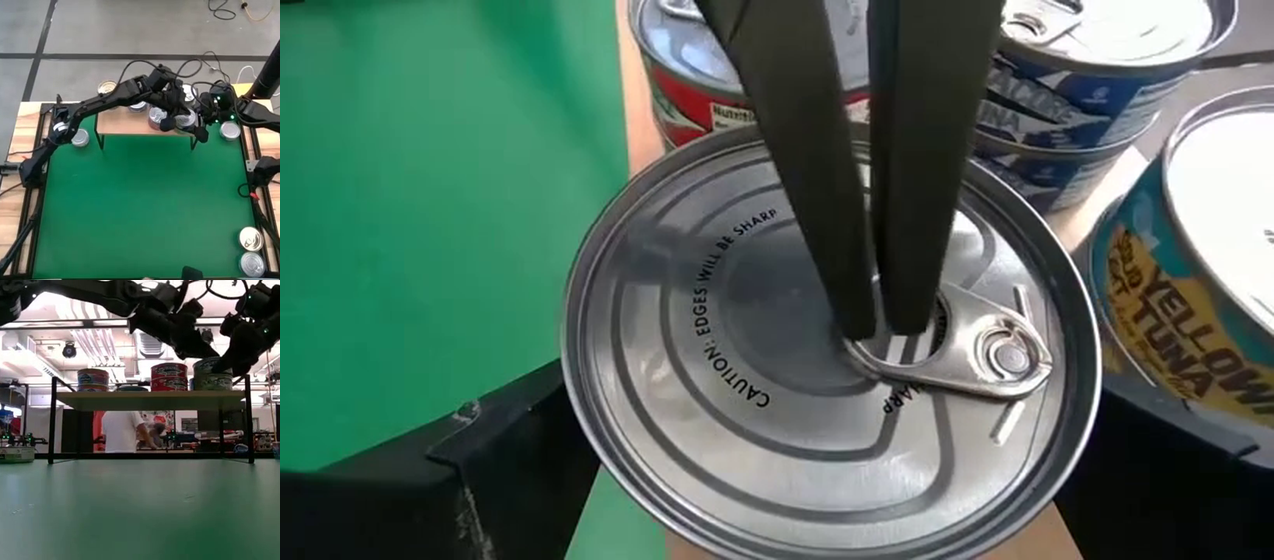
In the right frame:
Operator: How far must I translate sideways so my jaws align with the red tin at (x=694, y=86), in cm?
Robot: left 3.2
Operator: How far forward along the tool axis does the red tin at (x=694, y=86) sit relative to the gripper's fingertips, in cm?
Robot: 4.4
Operator: offset fingertips→the yellow tuna tin at (x=1205, y=296), gripper frame, all three axes
I need it in cm.
Robot: right 7.0, up 2.0 and back 0.9
Operator: Find the gripper-frame vertical offset from the pointing axis to the red tin at (x=694, y=86). I need it in cm.
Robot: up 5.7
